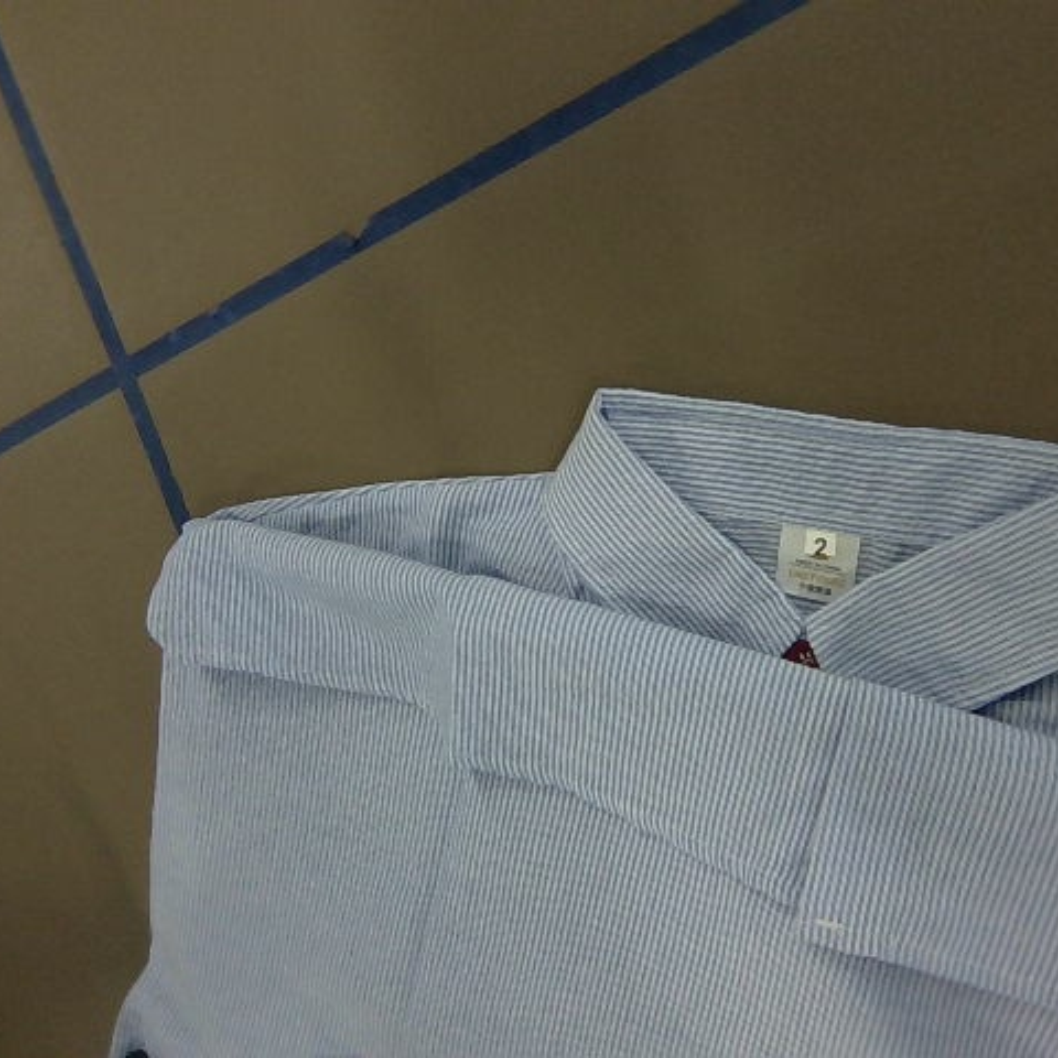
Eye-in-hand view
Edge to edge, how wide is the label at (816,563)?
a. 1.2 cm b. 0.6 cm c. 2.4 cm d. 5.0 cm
c

